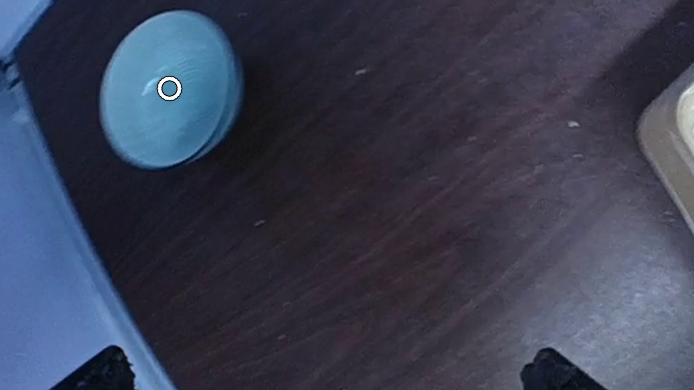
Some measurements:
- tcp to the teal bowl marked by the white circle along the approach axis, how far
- about 10.5 inches
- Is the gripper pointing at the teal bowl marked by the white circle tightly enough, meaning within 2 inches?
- nope
